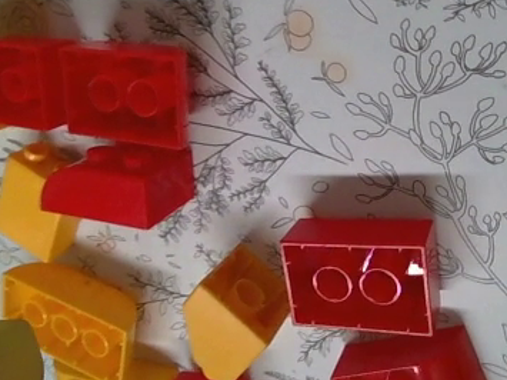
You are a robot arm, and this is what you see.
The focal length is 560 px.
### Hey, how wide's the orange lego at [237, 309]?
About 1.6 inches.

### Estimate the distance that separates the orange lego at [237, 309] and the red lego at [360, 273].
About 1.8 inches.

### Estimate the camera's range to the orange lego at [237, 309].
About 7.5 inches.

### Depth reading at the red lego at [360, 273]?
About 7.1 inches.

